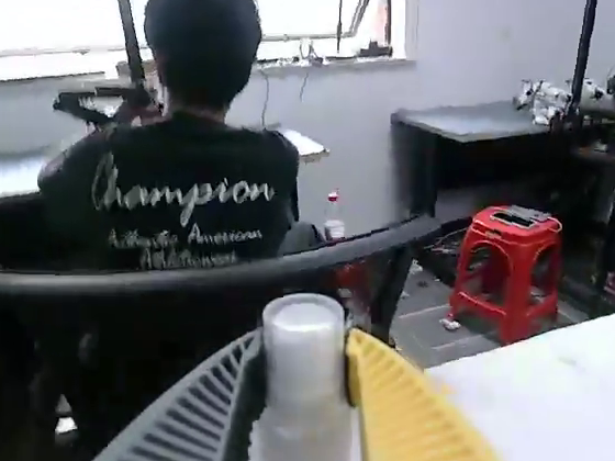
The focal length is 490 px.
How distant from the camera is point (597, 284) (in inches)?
79.88

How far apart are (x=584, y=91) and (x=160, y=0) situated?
1.804 m

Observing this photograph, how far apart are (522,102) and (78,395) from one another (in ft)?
6.865

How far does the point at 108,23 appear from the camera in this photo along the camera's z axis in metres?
1.927

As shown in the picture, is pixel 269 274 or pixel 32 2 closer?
pixel 269 274

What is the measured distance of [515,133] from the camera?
193.6 cm

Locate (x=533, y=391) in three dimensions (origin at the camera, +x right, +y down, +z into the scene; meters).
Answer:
(0.258, 0.184, 0.560)

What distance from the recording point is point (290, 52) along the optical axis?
7.071 ft

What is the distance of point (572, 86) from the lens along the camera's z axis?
1953 mm

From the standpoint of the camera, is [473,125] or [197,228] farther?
[473,125]

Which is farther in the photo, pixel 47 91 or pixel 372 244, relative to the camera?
pixel 47 91

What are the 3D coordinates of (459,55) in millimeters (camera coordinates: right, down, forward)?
(701, -807, 2286)

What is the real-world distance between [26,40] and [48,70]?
0.561 ft

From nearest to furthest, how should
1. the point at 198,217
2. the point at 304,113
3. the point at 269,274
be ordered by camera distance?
the point at 269,274, the point at 198,217, the point at 304,113

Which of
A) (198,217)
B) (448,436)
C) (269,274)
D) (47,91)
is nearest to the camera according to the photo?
(448,436)

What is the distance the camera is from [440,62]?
2.270 meters

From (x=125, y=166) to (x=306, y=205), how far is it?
4.917 feet

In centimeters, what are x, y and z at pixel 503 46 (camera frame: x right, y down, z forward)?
(92.5, -86.8, 233.9)

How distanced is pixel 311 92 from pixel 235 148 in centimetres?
137.9

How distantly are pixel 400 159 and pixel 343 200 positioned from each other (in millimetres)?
337

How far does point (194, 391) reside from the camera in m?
0.097

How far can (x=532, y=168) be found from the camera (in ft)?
7.625

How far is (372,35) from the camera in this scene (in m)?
2.315
